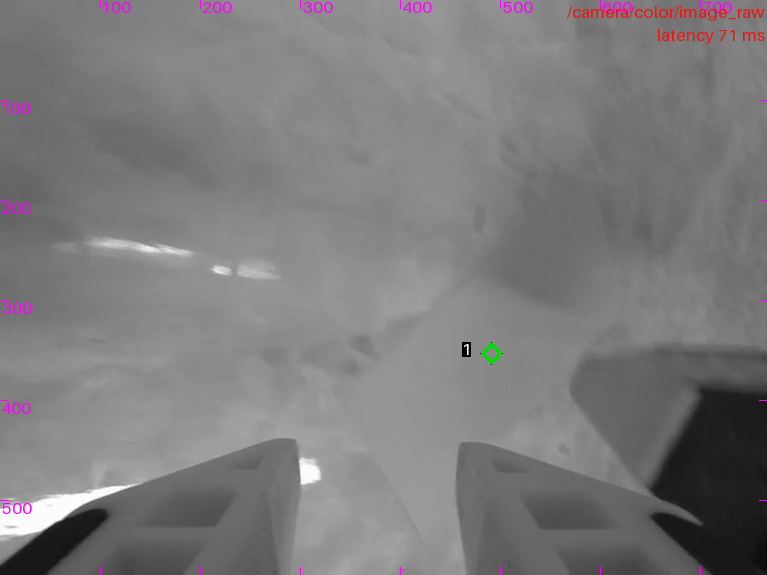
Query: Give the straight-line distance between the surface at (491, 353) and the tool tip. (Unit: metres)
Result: 0.151 m
